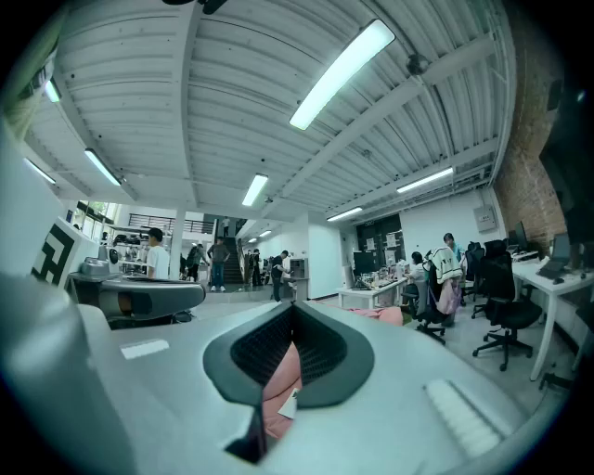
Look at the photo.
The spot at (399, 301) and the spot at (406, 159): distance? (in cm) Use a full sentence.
The distance separating the spot at (399, 301) and the spot at (406, 159) is roughly 275.1 centimetres.
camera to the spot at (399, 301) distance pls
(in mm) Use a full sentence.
Along the camera's viewing axis, the spot at (399, 301) is 2089 millimetres out.
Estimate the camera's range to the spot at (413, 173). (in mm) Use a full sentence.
The spot at (413, 173) appears at a camera distance of 2519 millimetres.
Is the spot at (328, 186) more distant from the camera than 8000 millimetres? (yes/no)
No.
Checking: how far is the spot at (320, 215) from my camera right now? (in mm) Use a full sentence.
The range from the camera to the spot at (320, 215) is 4776 millimetres.
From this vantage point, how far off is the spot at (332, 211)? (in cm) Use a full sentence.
Measured from the camera, the spot at (332, 211) is 463.8 centimetres away.
